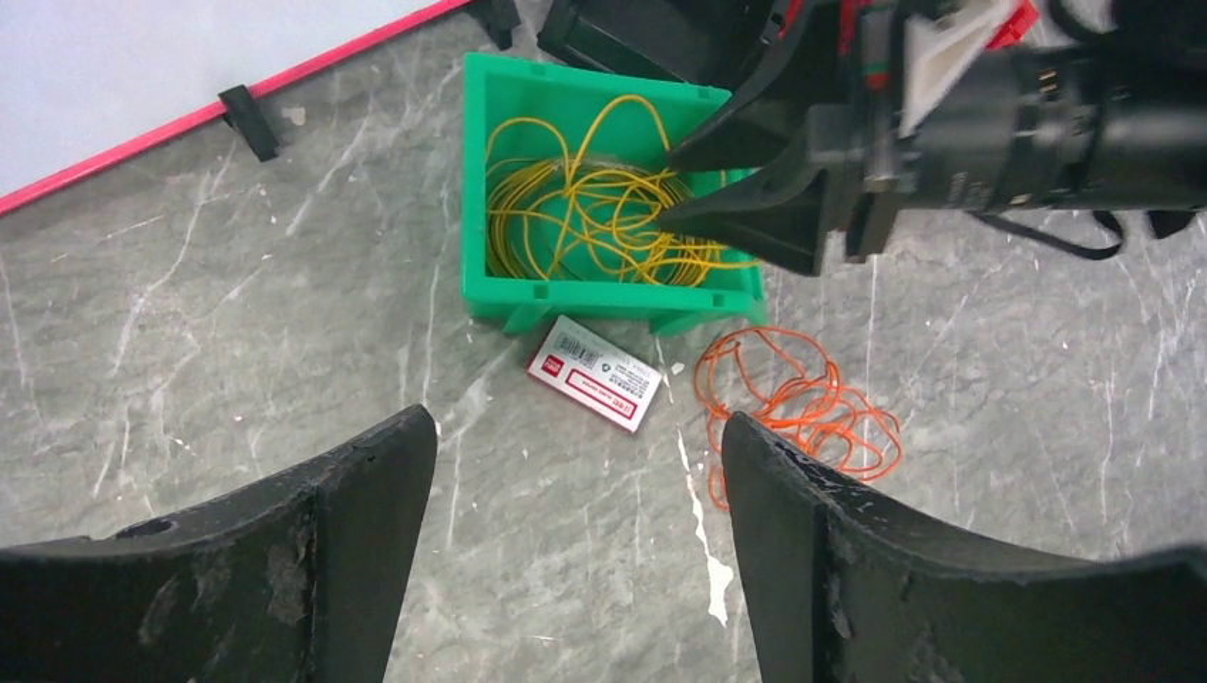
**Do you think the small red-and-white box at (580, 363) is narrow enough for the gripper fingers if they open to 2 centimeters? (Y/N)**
N

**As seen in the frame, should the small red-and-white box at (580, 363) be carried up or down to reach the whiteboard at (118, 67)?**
up

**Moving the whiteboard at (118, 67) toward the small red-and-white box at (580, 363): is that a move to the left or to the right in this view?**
right

